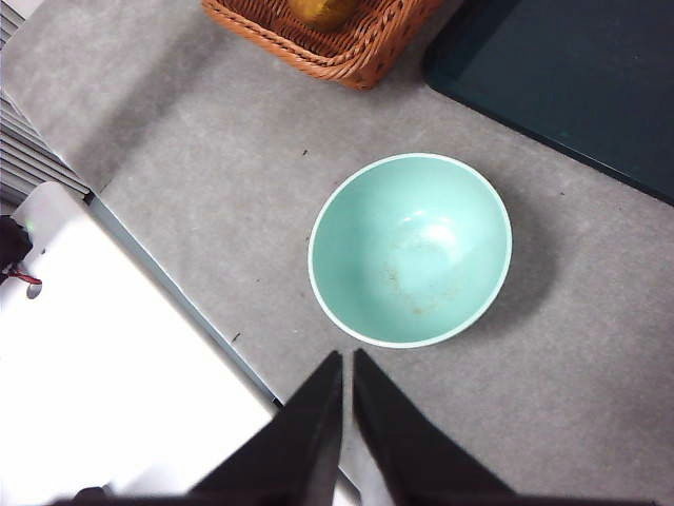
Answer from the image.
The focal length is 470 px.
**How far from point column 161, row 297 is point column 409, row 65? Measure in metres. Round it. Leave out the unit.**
0.28

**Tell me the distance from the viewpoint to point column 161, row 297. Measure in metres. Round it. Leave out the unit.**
0.40

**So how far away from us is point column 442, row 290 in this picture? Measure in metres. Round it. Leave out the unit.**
0.31

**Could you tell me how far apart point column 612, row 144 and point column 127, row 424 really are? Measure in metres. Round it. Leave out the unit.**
0.40

